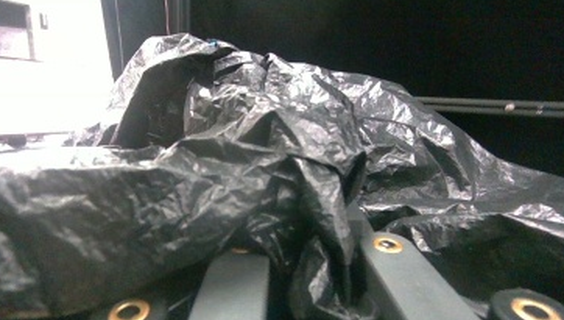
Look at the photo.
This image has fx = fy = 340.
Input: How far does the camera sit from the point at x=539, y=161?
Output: approx. 106.9 centimetres
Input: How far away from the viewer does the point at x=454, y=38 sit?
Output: approx. 109.4 centimetres
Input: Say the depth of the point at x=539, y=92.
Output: approx. 102.8 centimetres
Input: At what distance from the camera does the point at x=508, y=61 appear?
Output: approx. 104.7 centimetres
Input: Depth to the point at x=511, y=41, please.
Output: approx. 103.5 centimetres
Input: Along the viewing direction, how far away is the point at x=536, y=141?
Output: approx. 105.7 centimetres
